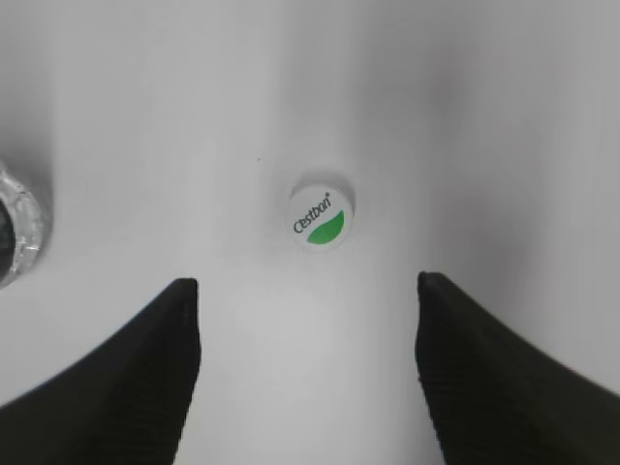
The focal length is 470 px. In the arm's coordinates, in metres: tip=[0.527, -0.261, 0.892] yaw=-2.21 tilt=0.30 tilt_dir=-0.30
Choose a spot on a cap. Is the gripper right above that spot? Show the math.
Cap: at (323, 217)
Going straight down, the gripper lands at: (324, 244)
Error right in the image ≈ 0.000 m
Error up in the image ≈ 0.012 m
Image right, in the arm's axes = (cos(yaw), sin(yaw)) = (cos(-2.21), sin(-2.21)) = (-0.597, -0.803)
Image up, in the arm's axes = (-sin(yaw), cos(yaw)) = (0.803, -0.597)
Move = error right × image right + error up × image up = 0.000 × (-0.597, -0.803) + 0.012 × (0.803, -0.597) = (0.010, -0.007) m
Target = tip + move = (0.527, -0.261) + (0.010, -0.007) = (0.537, -0.268) m
Distance to move = √(0.010² + (-0.007)²) = 0.012 m
Lined up (within 0.02 m)? 0.012 < 0.02, so yes
